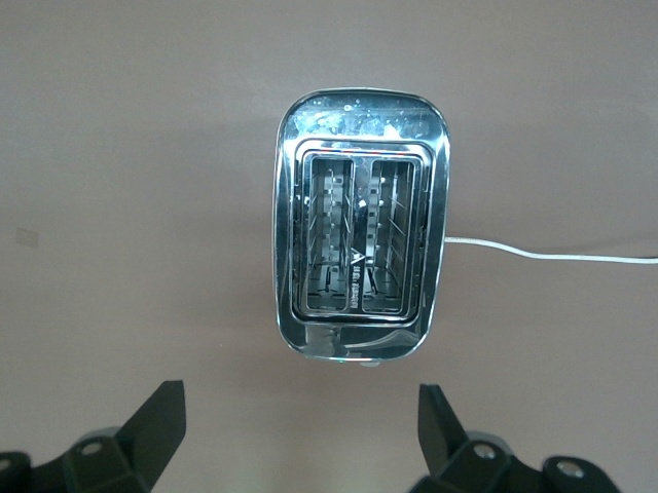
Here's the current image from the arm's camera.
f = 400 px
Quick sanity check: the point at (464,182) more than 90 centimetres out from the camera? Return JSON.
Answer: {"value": false}
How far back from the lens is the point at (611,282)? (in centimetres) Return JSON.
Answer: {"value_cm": 55.3}
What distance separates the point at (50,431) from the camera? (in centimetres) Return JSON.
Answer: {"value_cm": 61.0}
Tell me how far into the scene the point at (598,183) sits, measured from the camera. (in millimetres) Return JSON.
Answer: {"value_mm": 524}
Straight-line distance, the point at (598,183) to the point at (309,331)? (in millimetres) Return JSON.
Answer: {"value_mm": 436}
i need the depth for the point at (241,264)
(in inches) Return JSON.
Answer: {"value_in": 21.7}
